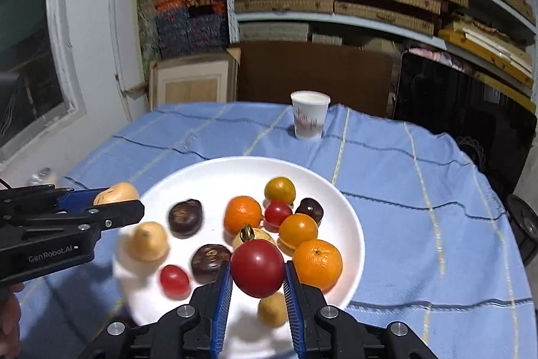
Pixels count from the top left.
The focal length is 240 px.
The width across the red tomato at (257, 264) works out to 26 millimetres.
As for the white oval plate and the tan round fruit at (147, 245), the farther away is the white oval plate.
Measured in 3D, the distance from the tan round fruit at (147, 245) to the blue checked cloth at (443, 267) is 319 millimetres.
